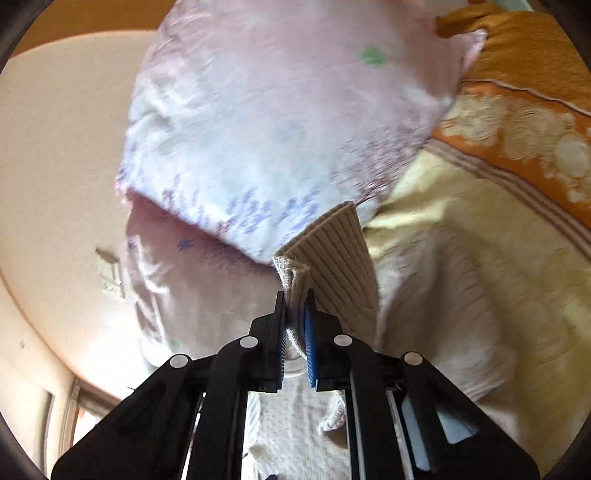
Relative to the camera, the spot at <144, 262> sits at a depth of 33.1 centimeters.
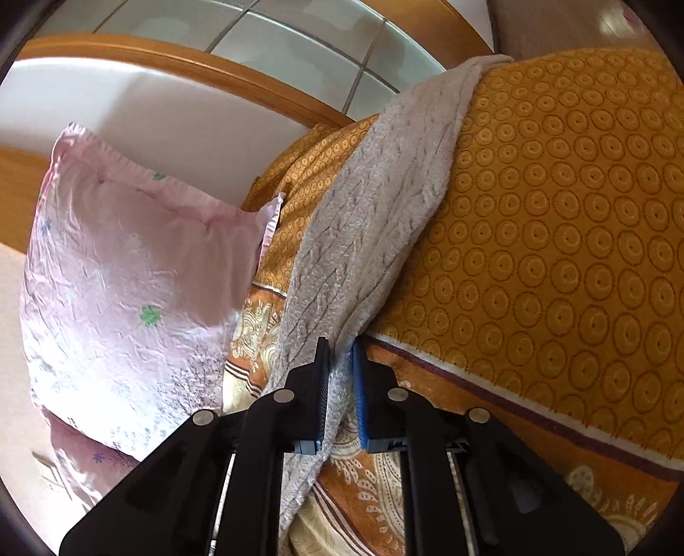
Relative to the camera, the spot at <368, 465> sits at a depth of 9.5 centimeters.
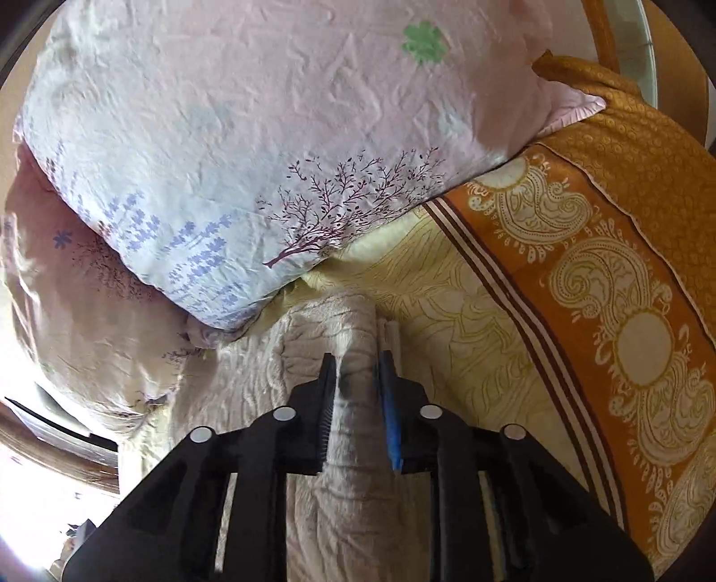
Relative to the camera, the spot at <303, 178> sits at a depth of 14.1 centimeters.
